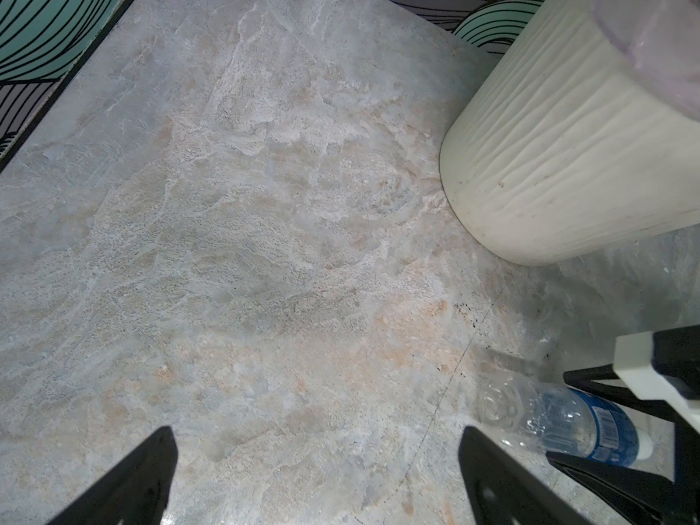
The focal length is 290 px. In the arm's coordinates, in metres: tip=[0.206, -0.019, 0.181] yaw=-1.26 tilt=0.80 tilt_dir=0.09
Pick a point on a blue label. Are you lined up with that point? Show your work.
Blue label: at (617, 443)
Spot straight below the gripper: (270, 398)
Gap right in the picture ~ 0.301 m
Gap up in the picture ~ -0.039 m
Picture right, in the arm's axes = (cos(yaw), sin(yaw)) = (cos(-1.26), sin(-1.26)) = (0.306, -0.952)
Picture up, in the arm's axes = (-sin(yaw), cos(yaw)) = (0.952, 0.306)
Move = gap right * picture right + gap up * picture up = 0.301 * (0.306, -0.952) + (-0.039) * (0.952, 0.306) = (0.055, -0.298) m
New position = tip + move = (0.206, -0.019) + (0.055, -0.298) = (0.261, -0.317) m
Length of the move = sqrt(0.055**2 + (-0.298)**2) = 0.303 m
Lined up (within 0.02 m)? 0.303 >= 0.02, so no
